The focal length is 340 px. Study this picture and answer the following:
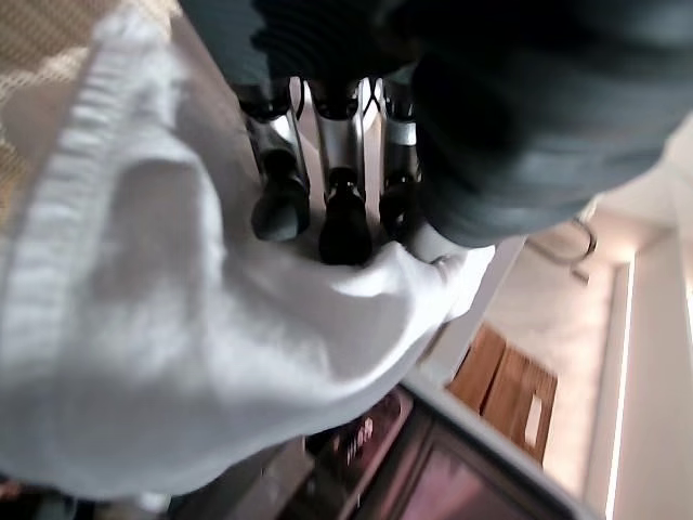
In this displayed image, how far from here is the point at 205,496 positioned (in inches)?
12.14

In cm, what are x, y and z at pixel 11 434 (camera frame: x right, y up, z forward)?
(-9.7, -4.5, 9.5)

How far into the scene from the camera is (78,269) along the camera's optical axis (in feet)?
0.367

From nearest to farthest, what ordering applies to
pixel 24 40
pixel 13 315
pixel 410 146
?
pixel 13 315, pixel 410 146, pixel 24 40

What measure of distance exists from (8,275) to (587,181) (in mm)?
151

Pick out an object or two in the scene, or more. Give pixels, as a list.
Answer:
- white garment [164, 326]

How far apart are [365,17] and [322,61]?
16 mm

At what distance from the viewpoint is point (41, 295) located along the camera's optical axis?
0.341 ft

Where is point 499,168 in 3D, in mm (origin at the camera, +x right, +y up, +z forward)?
(26, 20, 62)

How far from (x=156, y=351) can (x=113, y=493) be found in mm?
46

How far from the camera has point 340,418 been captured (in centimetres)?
10.8

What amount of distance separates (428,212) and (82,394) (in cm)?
11.2

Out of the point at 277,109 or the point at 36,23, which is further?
the point at 36,23

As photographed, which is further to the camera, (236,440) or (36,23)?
(36,23)

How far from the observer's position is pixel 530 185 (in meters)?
0.064

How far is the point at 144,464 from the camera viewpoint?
103 millimetres

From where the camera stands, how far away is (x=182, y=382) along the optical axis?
0.104 meters

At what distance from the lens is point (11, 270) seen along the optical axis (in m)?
0.101
